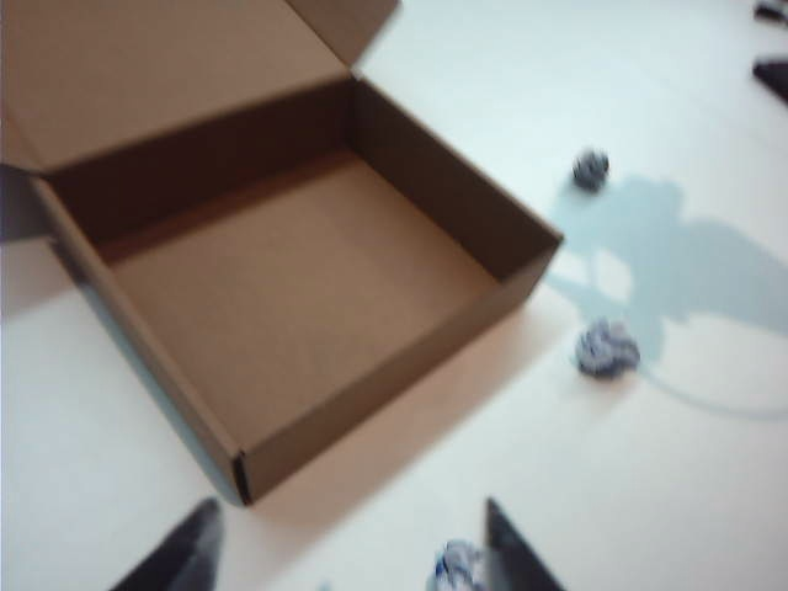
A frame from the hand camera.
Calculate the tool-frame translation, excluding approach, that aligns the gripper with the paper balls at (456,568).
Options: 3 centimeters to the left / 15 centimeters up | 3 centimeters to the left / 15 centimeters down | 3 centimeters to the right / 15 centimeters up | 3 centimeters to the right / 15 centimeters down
3 centimeters to the right / 15 centimeters down
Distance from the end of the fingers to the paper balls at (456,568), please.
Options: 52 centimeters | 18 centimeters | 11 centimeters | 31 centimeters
18 centimeters
